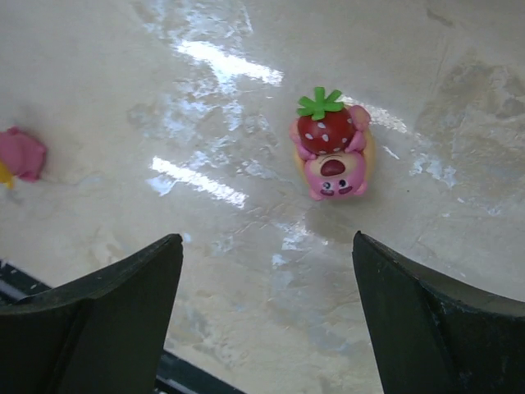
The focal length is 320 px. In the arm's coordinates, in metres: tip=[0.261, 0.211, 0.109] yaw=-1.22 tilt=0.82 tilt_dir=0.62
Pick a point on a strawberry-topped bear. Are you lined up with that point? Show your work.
Strawberry-topped bear: pixel (329, 127)
Spot straight below the gripper: (300, 215)
Gap right in the image ≈ 0.024 m
Gap up in the image ≈ 0.055 m
Image right, in the arm's axes = (cos(yaw), sin(yaw)) = (cos(-1.22), sin(-1.22)) = (0.344, -0.939)
Image up, in the arm's axes = (-sin(yaw), cos(yaw)) = (0.939, 0.344)
Move = gap right × image right + gap up × image up = 0.024 × (0.344, -0.939) + 0.055 × (0.939, 0.344) = (0.060, -0.004) m
Goal = tip + move = (0.261, 0.211) + (0.060, -0.004) = (0.321, 0.207) m
Length of the move = √(0.060² + (-0.004)²) = 0.060 m
Lined up (within 0.02 m)? 0.060 ≥ 0.02, so no
